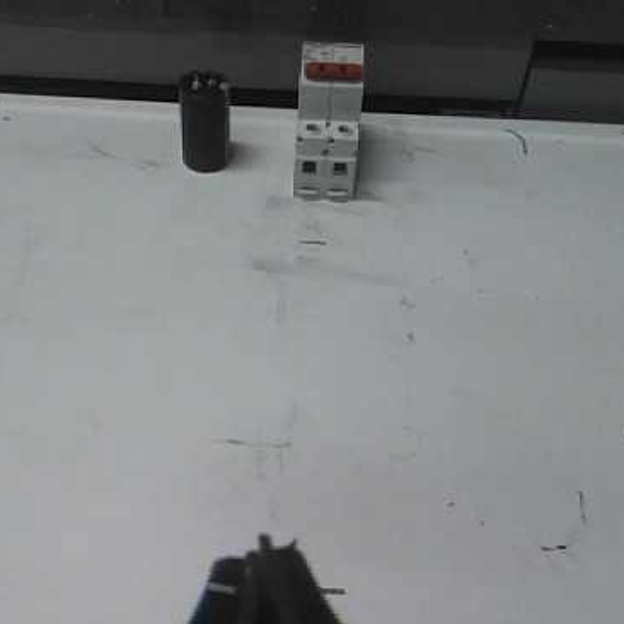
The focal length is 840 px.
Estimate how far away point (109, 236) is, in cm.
48.7
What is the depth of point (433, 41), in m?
0.522
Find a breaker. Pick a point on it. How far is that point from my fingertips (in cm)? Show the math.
Where the fingertips would meet: pixel (268, 619), depth ~ 11.7 cm
Breaker: pixel (329, 80), depth ~ 46.9 cm
Ahead = object depth - fingertip depth = 46.9 - 11.7 = 35.2 cm
Right of the fingertips ~ 4.3 cm
Down from the fingertips ~ -20.3 cm
Straight-line distance = sqrt(ahead**2 + right**2 + down**2) = sqrt(35.2**2 + 4.3**2 + (-20.3)**2) = 40.9 cm
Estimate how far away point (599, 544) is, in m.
0.355
